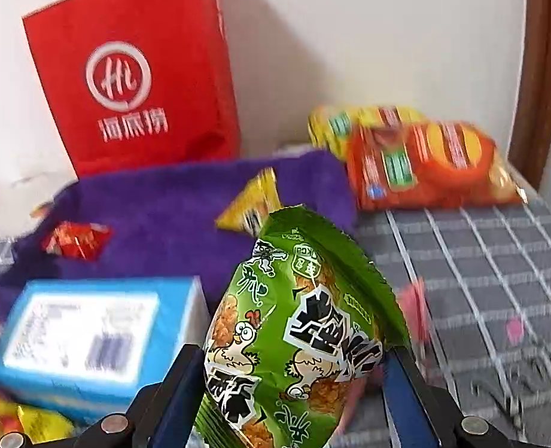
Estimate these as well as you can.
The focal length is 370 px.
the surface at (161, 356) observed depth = 18.8 cm
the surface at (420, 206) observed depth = 35.5 cm
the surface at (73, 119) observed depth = 41.3 cm
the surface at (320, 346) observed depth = 8.7 cm
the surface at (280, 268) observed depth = 9.4 cm
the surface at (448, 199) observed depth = 35.4 cm
